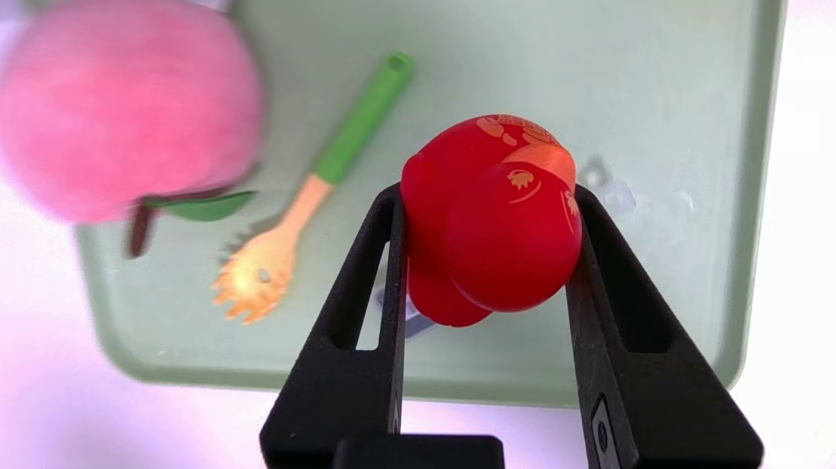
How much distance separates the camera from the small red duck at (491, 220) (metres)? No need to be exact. Approximately 0.09 metres
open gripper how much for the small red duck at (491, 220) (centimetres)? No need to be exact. Approximately 4 centimetres
